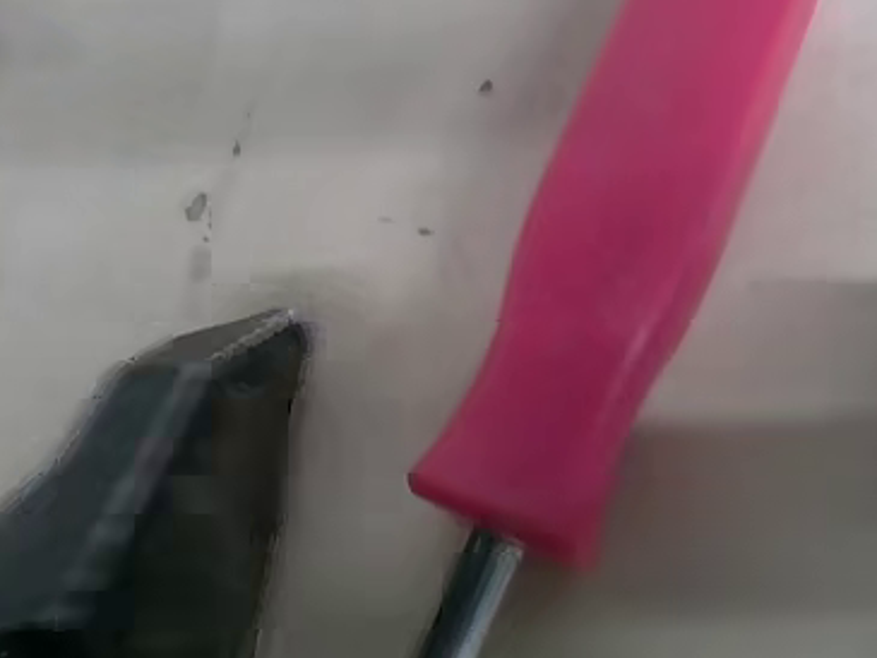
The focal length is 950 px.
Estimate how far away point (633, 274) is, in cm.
8.8
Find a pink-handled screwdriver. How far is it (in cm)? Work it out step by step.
Location: (664, 188)
Edges: (500, 314), (652, 381)
Apparent span = √((652 - 500)² + (381 - 314)²) = 166 px
True span ≈ 1.5 cm
Depth = focal length × true span / apparent span = 950 × 1.5 / 166 = 8.6 cm
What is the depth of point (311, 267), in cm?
10.6
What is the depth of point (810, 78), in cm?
11.1
